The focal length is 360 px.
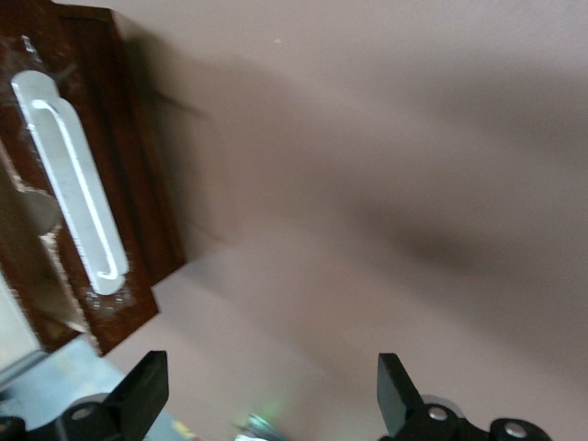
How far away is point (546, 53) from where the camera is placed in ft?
0.82

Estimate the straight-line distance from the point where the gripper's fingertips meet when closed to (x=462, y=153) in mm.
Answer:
241

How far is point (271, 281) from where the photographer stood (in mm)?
502

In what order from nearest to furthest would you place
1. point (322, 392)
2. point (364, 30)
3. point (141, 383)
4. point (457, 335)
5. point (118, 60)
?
1. point (141, 383)
2. point (364, 30)
3. point (457, 335)
4. point (118, 60)
5. point (322, 392)

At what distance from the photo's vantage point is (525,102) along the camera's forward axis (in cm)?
26.9

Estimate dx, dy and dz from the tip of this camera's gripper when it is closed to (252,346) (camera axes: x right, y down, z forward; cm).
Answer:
(-6.3, 15.2, 43.6)

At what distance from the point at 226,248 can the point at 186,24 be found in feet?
0.94

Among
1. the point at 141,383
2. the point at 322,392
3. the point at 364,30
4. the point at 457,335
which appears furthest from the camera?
the point at 322,392

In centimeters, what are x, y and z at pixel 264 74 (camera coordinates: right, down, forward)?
(-3.3, -15.6, 36.8)

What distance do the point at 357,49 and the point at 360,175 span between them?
4.58 inches

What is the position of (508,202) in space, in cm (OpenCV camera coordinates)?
(18.3, -2.0, 30.6)

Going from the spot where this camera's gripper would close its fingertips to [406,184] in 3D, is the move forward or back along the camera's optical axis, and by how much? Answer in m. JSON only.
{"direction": "forward", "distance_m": 0.181}

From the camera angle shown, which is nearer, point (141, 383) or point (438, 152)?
point (141, 383)

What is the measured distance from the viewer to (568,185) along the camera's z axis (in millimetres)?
279

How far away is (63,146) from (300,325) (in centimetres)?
36.2

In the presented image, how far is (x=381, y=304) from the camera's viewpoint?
423mm

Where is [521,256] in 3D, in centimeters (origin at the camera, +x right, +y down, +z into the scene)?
(20.4, 2.8, 32.0)

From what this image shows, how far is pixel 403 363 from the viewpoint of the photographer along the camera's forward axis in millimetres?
447

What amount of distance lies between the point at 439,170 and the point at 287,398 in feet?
1.58

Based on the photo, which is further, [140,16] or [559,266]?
[140,16]

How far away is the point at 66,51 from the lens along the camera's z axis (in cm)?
36.5

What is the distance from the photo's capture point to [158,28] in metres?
0.41

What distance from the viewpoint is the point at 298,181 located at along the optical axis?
0.41m

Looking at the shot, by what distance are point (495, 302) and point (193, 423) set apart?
0.82 meters

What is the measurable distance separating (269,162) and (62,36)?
0.25 metres

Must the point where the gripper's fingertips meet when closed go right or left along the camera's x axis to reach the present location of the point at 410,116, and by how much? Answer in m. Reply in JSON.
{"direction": "right", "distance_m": 0.113}

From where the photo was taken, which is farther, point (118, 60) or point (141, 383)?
point (118, 60)
